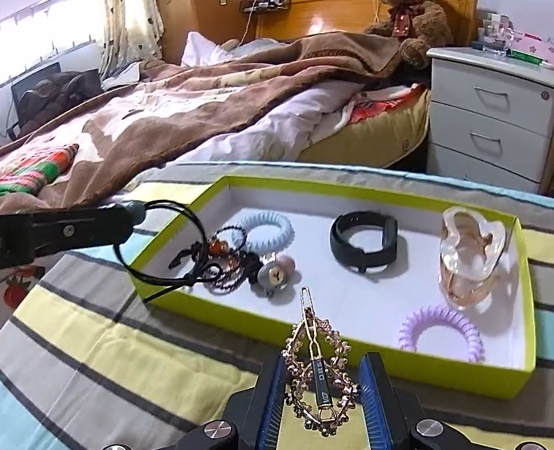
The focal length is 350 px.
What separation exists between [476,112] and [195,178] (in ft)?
2.638

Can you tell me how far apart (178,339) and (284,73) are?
1.029m

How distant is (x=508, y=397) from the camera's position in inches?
5.66

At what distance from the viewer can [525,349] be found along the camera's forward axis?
14.7 cm

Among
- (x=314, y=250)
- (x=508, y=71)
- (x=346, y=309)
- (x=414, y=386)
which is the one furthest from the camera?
(x=508, y=71)

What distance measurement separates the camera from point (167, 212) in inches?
14.78

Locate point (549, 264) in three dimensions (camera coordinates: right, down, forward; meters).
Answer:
(0.228, 0.025, 0.224)

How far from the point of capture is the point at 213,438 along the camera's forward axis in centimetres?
7.0

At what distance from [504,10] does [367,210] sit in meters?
1.288

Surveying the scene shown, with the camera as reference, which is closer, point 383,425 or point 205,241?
point 383,425

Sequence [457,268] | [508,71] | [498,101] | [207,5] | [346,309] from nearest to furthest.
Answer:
[457,268], [346,309], [508,71], [498,101], [207,5]

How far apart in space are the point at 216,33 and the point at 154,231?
2.020 metres

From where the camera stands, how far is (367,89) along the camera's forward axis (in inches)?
38.69

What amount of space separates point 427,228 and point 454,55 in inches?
31.32

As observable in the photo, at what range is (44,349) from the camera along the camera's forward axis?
0.233 meters

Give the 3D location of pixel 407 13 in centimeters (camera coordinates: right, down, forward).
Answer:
(41.5, -75.7, 98.3)

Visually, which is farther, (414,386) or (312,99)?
(312,99)

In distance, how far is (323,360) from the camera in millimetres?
120

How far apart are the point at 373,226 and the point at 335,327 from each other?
0.373 ft

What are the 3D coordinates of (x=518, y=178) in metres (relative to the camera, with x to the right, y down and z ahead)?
(0.667, -0.156, 0.797)

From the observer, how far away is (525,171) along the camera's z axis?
0.770 meters

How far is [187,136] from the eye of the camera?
72.4 cm

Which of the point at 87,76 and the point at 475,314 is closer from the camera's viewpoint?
the point at 475,314
